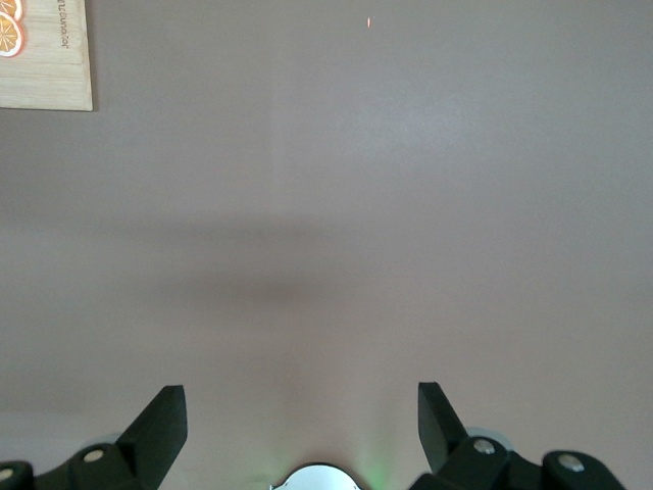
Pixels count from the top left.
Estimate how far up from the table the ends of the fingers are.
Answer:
I'd estimate 18.3 inches.
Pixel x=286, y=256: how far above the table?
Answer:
Its height is 0.0 inches.
